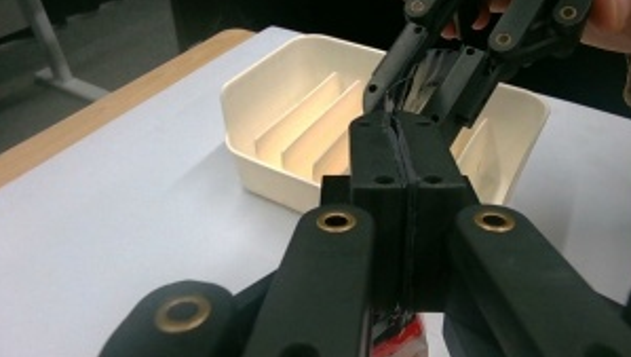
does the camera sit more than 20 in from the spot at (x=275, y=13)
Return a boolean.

true

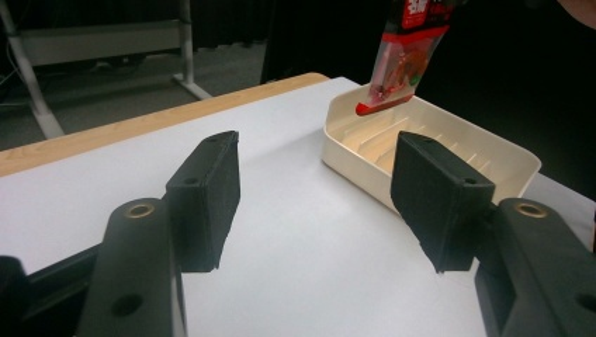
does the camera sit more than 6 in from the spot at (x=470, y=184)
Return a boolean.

false

